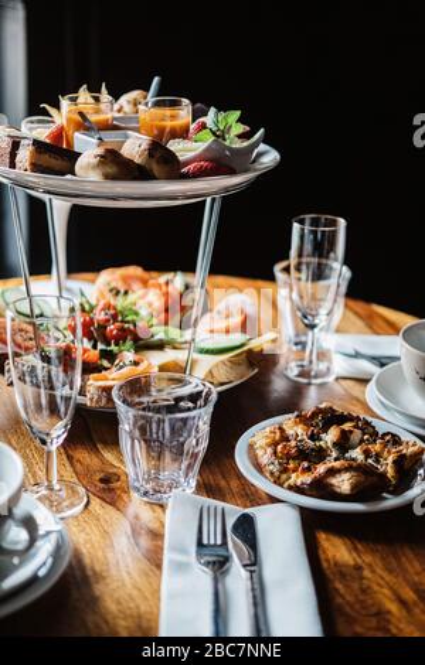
**Question:** Hey, how wide's the fork at 213,558?
**Answer:** 1 inch.

**Question:** Between the white ceramic plate at 218,389 and the knife at 250,569, what's closest to the camera?
**Answer:** The knife.

**Question:** Quick check: the folded cloth napkin at 274,575 wider than 2 inches? Yes or no?
**Answer:** Yes.

**Question:** Range to the folded cloth napkin at 274,575?
**Answer:** 44 inches.

**Question:** Along whichever side is longest, how long is the wine glass at 47,386?
**Answer:** 7 inches.

